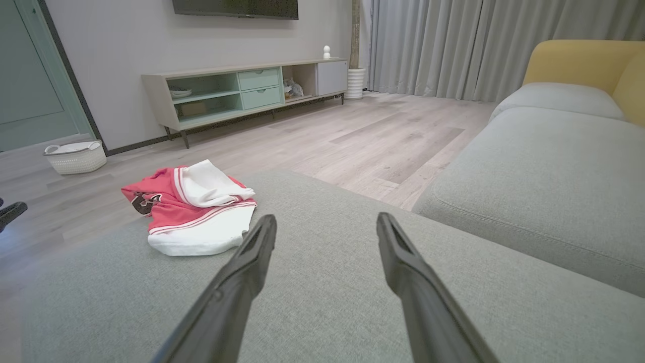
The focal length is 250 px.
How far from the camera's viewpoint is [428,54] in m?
3.199

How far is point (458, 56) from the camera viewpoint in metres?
3.004

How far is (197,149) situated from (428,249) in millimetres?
1899

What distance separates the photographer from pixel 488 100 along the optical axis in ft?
9.822

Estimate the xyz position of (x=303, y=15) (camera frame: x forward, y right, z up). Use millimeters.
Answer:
(2619, -210, 1996)

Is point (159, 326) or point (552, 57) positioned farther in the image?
point (552, 57)

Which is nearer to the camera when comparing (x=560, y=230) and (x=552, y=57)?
(x=560, y=230)

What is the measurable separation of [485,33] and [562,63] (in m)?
1.131

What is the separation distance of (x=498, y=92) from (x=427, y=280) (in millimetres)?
3743

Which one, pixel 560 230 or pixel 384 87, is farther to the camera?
pixel 384 87

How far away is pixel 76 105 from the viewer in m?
1.611

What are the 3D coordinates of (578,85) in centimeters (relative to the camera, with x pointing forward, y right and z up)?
(173.1, 188.3, 86.3)

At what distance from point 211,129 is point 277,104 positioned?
0.650 m

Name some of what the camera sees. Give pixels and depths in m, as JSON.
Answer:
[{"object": "garment", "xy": [194, 212], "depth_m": 0.408}, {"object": "white basket", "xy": [75, 157], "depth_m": 1.510}, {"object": "low TV cabinet", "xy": [246, 93], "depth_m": 2.064}, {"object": "yellow backrest", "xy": [579, 61], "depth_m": 1.839}]

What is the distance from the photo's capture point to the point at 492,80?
9.485 feet

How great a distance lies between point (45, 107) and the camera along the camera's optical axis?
5.529ft

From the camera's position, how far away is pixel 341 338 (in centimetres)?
22.9

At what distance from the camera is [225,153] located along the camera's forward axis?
1.763 meters
